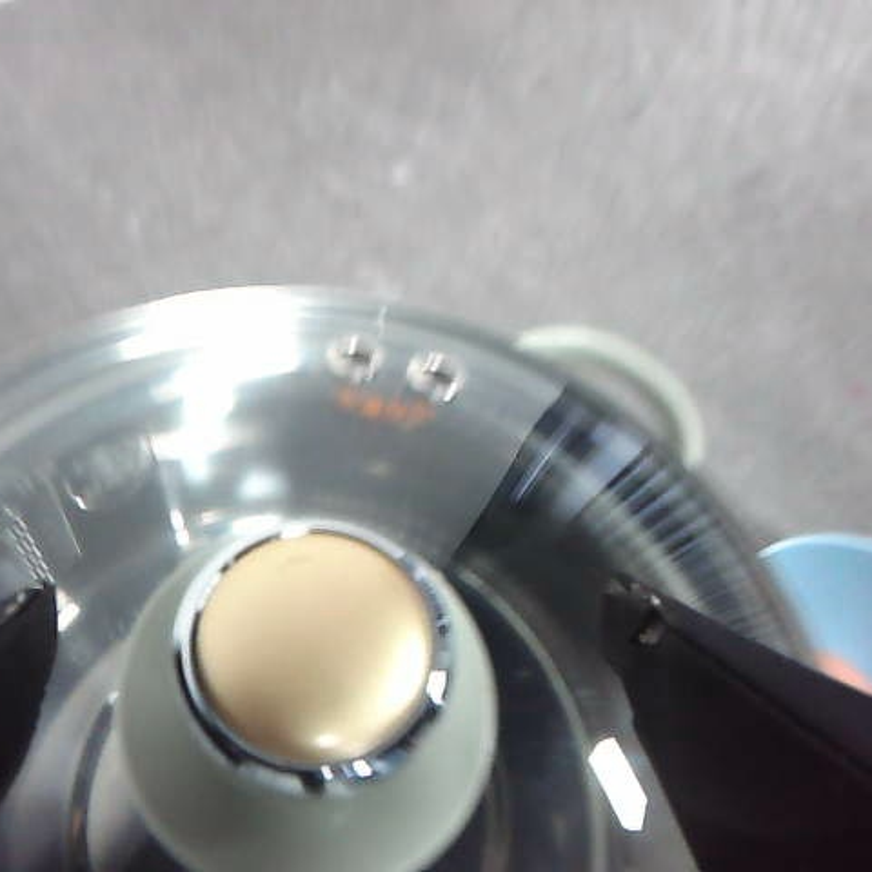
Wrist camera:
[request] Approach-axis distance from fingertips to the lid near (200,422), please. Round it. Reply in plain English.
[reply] Roughly 11 cm ahead of the tips.
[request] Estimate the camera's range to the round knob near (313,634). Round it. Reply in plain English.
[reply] Around 13 cm.
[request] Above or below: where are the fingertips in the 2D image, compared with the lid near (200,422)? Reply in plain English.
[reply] In the 2D image, the fingertips are below the lid near (200,422).
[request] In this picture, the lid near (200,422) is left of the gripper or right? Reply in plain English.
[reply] Left, no doubt.
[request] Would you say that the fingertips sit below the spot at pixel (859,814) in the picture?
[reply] No.
